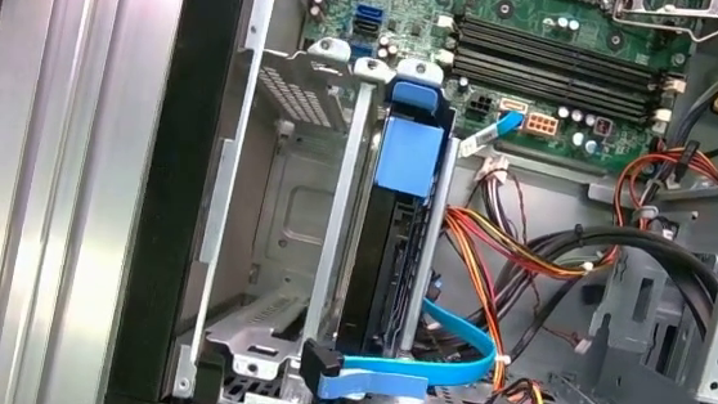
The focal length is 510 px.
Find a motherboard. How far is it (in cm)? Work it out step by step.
Pixel: (523, 34)
Opposite edges: (309, 5), (680, 77)
Size in pixels = √((680 - 309)² + (77 - 5)²) = 378 px
Real size ≈ 24.2 cm
Depth = focal length × real size / size in pixels = 510 × 24.2 / 378 = 32.7 cm
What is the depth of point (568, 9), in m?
0.330
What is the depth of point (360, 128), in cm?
19.8
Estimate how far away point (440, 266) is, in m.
0.356
